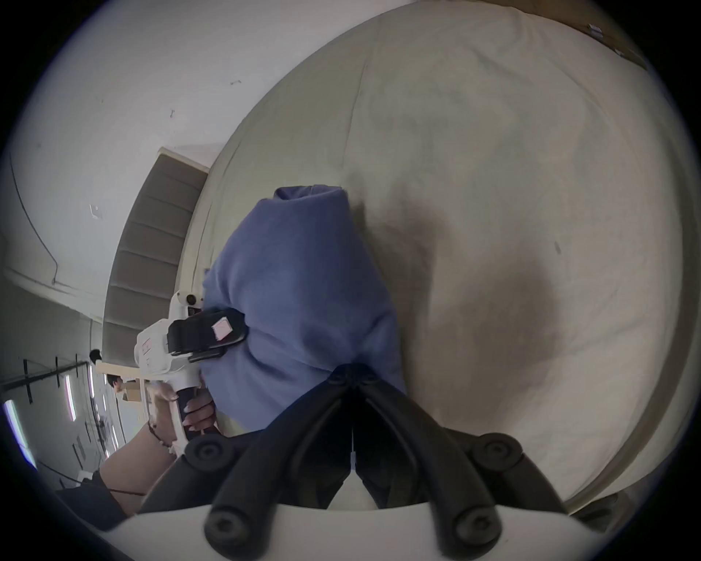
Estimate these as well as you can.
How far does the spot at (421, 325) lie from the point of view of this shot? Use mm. 95 millimeters
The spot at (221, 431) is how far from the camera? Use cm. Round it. 21 centimeters
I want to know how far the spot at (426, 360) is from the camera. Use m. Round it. 0.09 meters
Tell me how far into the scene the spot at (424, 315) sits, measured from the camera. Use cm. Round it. 10 centimeters
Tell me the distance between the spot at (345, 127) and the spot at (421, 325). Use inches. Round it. 7 inches
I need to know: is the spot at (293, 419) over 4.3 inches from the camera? No
